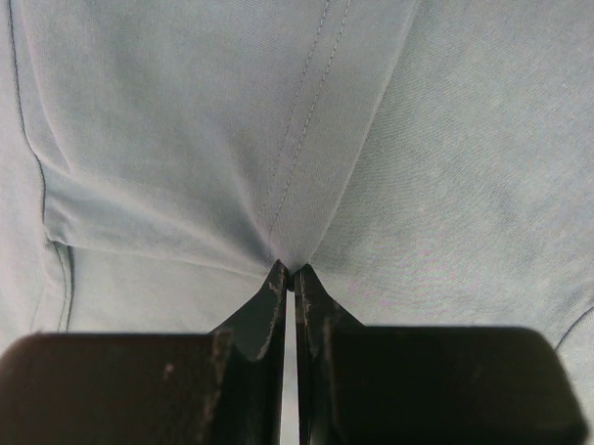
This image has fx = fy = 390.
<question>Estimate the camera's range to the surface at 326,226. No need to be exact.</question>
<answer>About 15 cm</answer>
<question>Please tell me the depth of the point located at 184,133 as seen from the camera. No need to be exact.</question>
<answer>About 14 cm</answer>
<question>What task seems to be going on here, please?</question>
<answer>The gripper seems to be handling a piece of grey fabric, perhaps to fold or move it.</answer>
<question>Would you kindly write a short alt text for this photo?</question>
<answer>Black gripper tips at grey stitched fabric</answer>
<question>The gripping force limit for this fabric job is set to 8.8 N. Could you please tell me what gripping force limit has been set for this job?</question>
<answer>The gripping force limit is set to 8.8 N.</answer>
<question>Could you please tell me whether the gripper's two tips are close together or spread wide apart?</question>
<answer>Close together</answer>
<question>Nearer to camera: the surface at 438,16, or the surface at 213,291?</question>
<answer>The surface at 438,16</answer>
